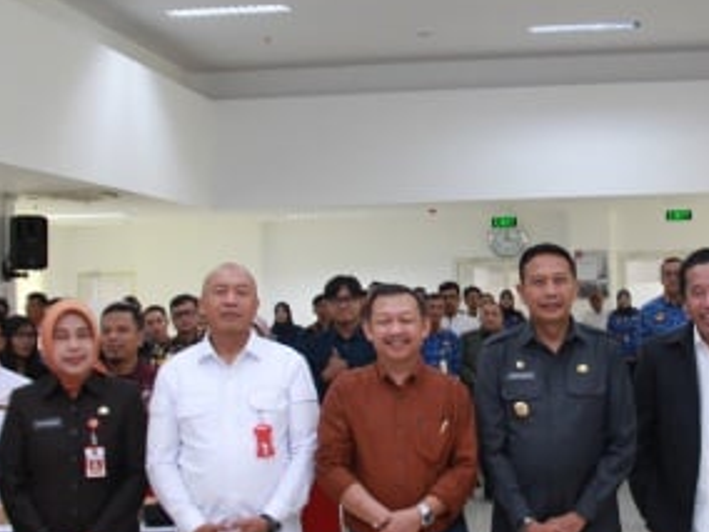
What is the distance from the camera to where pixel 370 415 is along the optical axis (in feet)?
10.1

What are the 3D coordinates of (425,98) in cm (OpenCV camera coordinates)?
(80, -185, 1207)

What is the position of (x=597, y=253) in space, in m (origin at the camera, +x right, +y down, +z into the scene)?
(3.15, -0.17, 13.71)

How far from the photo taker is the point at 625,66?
1178 cm

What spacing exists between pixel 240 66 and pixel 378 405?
10.0 m

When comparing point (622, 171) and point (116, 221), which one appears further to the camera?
point (116, 221)

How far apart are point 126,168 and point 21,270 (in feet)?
4.77

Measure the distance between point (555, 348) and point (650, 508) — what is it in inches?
23.1

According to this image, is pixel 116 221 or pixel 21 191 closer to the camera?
pixel 21 191

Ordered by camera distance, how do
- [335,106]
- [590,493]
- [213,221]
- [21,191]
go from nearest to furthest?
[590,493], [21,191], [335,106], [213,221]

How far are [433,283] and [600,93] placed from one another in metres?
4.47

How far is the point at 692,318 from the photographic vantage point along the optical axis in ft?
10.5

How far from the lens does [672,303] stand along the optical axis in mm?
6503

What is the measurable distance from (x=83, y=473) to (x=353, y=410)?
0.80 metres

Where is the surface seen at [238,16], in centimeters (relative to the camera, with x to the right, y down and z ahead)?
(-107, -236, 1067)

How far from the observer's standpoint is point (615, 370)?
10.1ft

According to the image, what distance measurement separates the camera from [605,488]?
117 inches

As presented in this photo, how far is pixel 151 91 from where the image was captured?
1102 cm

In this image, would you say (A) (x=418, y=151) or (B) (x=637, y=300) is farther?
(B) (x=637, y=300)

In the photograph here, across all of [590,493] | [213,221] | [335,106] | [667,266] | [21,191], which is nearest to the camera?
[590,493]

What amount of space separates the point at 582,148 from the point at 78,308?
30.0 feet

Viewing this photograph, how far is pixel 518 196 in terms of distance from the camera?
1187 centimetres

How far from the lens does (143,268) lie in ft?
52.7
